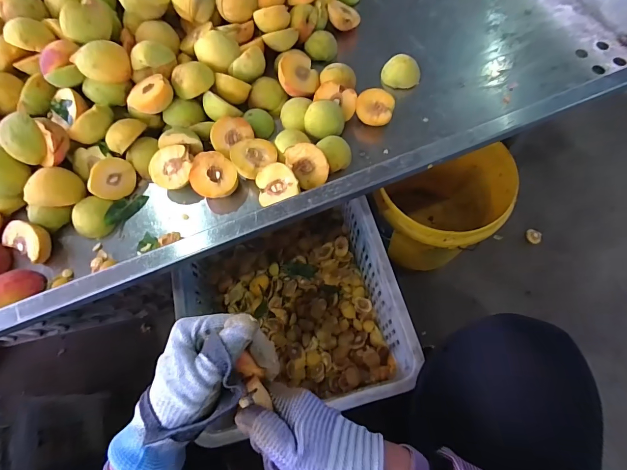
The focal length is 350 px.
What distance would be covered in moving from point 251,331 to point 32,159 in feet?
1.421

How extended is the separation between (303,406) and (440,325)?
57.6 centimetres

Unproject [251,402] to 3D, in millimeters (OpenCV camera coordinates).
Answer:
(-52, 140, 291)

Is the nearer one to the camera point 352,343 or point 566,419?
point 566,419

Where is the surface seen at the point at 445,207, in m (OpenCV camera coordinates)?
(0.352, -0.072, 0.934)

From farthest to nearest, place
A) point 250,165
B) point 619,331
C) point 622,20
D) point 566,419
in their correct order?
point 619,331
point 622,20
point 250,165
point 566,419

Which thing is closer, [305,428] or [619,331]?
[305,428]

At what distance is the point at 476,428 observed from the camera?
37.0 centimetres

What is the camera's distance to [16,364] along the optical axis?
82.0 cm

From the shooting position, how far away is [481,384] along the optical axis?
0.369 metres

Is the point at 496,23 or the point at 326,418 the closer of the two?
the point at 326,418

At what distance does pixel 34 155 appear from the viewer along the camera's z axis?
1.575ft

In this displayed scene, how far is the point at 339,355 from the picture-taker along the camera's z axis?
676mm

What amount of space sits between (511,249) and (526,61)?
0.441m

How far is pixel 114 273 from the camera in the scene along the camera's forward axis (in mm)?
417

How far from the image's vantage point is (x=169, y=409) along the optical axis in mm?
269

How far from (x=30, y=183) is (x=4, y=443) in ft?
1.220

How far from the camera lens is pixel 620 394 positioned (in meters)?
0.751

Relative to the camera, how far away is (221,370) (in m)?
0.265

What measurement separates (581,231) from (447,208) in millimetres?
333

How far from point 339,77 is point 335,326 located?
1.499 feet

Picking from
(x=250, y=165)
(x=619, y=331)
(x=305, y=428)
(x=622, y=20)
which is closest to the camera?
(x=305, y=428)

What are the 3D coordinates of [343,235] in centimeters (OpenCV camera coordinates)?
(6.9, 0.1, 80.6)
